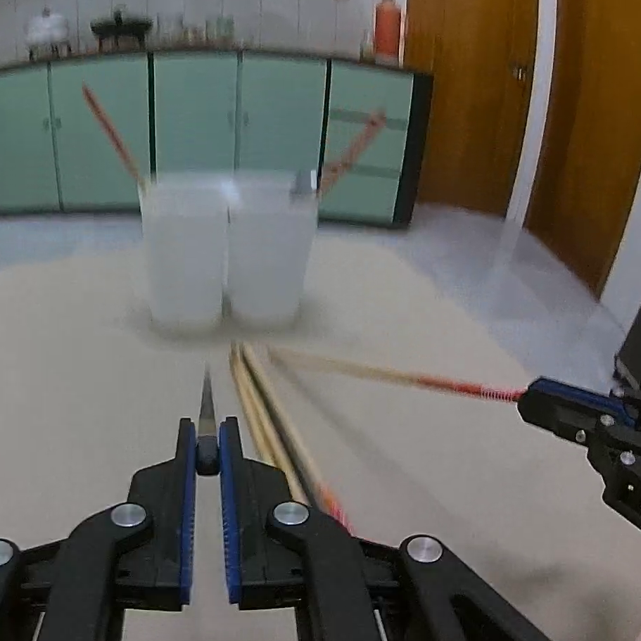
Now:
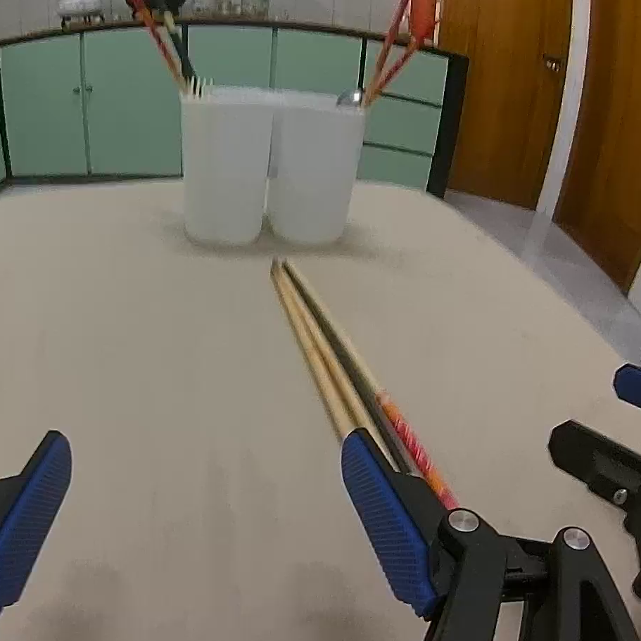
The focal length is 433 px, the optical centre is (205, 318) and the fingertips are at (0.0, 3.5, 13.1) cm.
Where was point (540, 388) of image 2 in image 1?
[477, 458]
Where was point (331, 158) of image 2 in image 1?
[284, 251]
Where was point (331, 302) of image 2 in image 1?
[282, 393]
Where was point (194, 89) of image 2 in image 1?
[151, 176]
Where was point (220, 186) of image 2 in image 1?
[179, 281]
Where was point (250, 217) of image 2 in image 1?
[210, 303]
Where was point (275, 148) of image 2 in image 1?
[231, 242]
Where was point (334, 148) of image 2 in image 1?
[287, 243]
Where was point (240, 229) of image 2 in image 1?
[201, 313]
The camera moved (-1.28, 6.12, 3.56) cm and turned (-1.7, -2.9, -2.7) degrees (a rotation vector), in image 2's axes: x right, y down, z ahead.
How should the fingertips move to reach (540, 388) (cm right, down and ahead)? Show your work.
Same point in image 1: (477, 458)
Lens distortion: too large to triangulate
Depth ≈ 22.0 cm
Right of the camera ≈ 22.1 cm
Down from the camera ≈ 4.6 cm
Offset = (right, down, depth) - fingertips = (22.1, 4.6, 22.0) - (0.0, 3.5, 13.1) = (22.1, 1.1, 8.9) cm
Between the fingers? no
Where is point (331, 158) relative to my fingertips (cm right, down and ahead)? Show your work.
Same point in image 1: (284, 251)
Lens distortion: too large to triangulate
Depth ≈ 31.5 cm
Right of the camera ≈ 9.9 cm
Down from the camera ≈ -12.6 cm
Offset = (right, down, depth) - fingertips = (9.9, -12.6, 31.5) - (0.0, 3.5, 13.1) = (9.9, -16.1, 18.4) cm
Between the fingers? no
